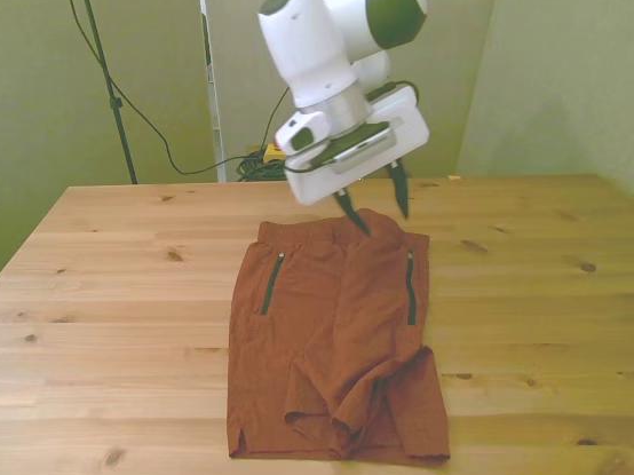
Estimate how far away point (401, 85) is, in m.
0.596
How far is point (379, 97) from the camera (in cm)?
59.7
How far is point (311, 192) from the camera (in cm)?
62.2
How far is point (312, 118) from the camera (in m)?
0.575
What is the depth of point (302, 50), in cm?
52.6
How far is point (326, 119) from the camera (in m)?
0.565
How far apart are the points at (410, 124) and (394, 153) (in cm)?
4.4
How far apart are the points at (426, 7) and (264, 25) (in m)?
0.198
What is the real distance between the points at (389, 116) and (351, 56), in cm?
9.3
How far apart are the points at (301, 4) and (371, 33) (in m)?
0.102
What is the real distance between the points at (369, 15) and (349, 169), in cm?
19.3
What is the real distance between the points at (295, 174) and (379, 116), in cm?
13.3
